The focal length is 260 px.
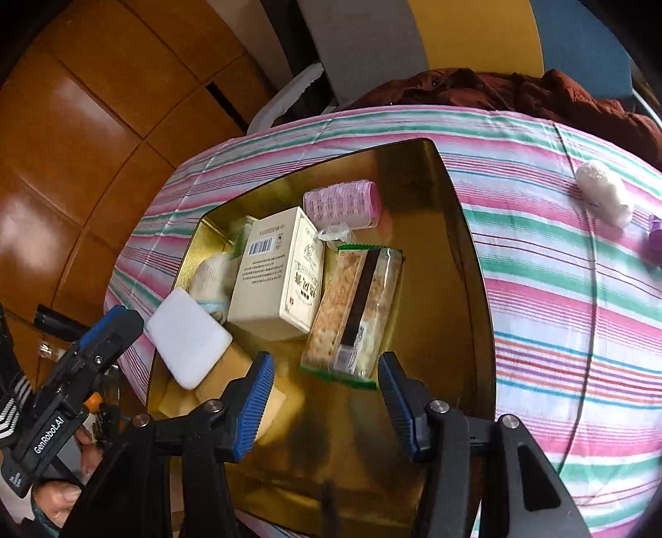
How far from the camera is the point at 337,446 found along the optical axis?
0.158 meters

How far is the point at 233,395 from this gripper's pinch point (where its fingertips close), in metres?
0.059

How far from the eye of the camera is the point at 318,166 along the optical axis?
222mm

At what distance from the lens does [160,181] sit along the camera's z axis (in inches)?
30.22

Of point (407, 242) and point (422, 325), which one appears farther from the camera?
point (407, 242)

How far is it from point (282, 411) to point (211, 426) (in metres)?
0.134

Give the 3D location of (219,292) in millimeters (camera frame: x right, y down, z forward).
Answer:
(-101, 3, 232)

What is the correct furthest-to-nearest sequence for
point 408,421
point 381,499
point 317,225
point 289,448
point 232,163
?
point 232,163 > point 317,225 > point 289,448 > point 381,499 > point 408,421

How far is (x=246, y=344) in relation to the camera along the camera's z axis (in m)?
0.226

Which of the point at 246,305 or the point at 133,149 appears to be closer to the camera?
the point at 246,305

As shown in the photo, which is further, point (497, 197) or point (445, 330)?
point (497, 197)

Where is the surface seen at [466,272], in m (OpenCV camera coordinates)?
(0.099, -0.012, 0.158)

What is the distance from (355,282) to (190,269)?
197mm

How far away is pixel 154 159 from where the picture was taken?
717 millimetres

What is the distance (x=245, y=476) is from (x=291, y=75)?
1514mm

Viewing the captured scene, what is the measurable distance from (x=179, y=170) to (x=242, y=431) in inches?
33.07

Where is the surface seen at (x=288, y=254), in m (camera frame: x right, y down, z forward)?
(-0.027, -0.025, 0.182)

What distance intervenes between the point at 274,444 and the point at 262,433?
0.048ft

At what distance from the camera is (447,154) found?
0.225 metres

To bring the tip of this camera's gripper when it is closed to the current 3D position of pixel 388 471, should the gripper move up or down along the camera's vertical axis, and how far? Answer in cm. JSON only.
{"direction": "down", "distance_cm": 8.6}

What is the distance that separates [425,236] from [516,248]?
0.079 m

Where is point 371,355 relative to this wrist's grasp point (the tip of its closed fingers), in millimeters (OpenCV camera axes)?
(29, 6, 31)

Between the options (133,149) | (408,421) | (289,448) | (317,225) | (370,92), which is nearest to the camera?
(408,421)

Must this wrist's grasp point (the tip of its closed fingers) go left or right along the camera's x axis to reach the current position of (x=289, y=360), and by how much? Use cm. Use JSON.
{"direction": "left", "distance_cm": 3.0}

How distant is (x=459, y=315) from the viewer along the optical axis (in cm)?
16.0

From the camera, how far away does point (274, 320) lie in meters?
0.170

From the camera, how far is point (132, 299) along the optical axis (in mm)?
425
